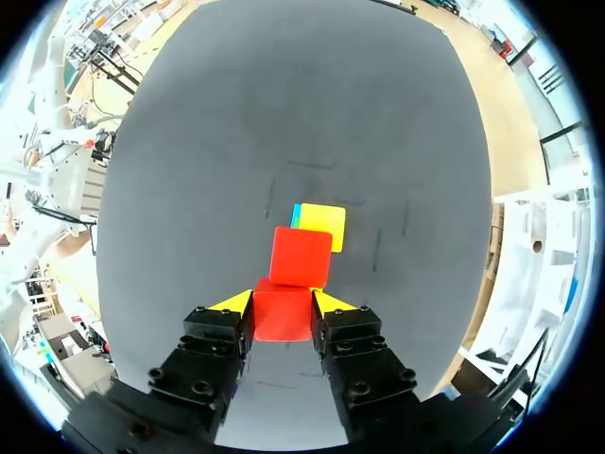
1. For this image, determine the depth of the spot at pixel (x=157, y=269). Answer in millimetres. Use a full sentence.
Looking through the camera, the spot at pixel (x=157, y=269) is about 235 mm away.
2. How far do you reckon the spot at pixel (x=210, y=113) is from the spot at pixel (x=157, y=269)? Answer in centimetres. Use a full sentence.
A string stretched from the spot at pixel (x=210, y=113) to the spot at pixel (x=157, y=269) would measure 23.3 cm.
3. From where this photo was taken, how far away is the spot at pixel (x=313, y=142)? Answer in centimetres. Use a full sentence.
Measured from the camera, the spot at pixel (x=313, y=142) is 22.2 cm away.
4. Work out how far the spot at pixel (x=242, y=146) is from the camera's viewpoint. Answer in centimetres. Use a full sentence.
The spot at pixel (x=242, y=146) sits 23.0 cm from the camera.
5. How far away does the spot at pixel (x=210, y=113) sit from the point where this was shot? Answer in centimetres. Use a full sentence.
The spot at pixel (x=210, y=113) has a depth from the camera of 23.7 cm.
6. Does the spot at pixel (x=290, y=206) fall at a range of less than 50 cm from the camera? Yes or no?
yes
